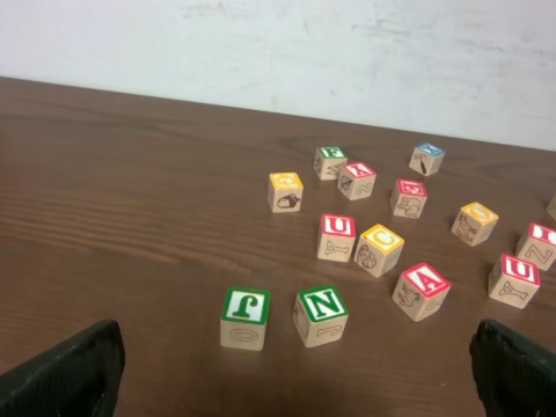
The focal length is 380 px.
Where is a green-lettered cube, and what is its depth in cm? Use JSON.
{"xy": [331, 158], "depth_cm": 44.0}
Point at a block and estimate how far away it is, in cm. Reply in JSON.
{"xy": [321, 312], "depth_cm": 26.0}
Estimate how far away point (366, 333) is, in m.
0.287
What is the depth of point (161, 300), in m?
0.289
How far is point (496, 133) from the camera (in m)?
0.610
